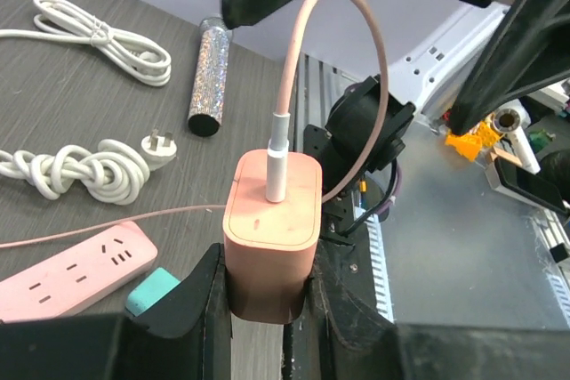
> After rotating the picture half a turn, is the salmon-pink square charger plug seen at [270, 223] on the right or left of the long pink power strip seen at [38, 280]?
Left.
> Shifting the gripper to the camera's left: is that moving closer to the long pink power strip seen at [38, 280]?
Yes.
